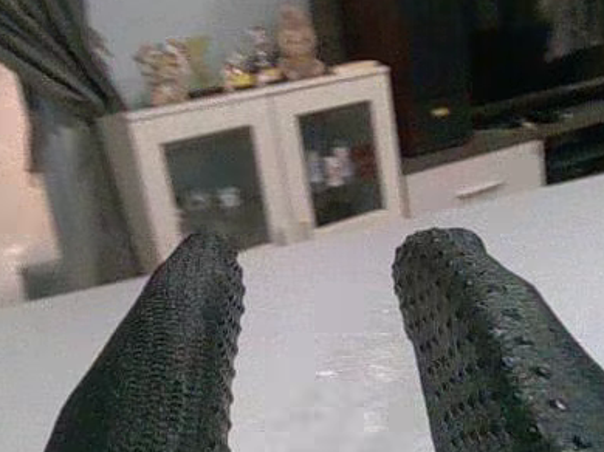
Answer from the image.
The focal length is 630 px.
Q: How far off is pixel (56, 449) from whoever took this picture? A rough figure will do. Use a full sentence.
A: Looking through the camera, pixel (56, 449) is about 6 cm away.
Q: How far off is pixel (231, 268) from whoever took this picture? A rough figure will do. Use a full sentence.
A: Looking through the camera, pixel (231, 268) is about 10 cm away.
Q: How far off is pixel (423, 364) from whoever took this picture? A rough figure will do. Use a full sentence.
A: Looking through the camera, pixel (423, 364) is about 9 cm away.
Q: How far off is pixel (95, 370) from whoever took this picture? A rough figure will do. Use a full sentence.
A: Looking through the camera, pixel (95, 370) is about 7 cm away.
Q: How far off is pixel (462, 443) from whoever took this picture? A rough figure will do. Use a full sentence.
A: Looking through the camera, pixel (462, 443) is about 7 cm away.
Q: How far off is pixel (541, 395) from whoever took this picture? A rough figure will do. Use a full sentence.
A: Looking through the camera, pixel (541, 395) is about 6 cm away.
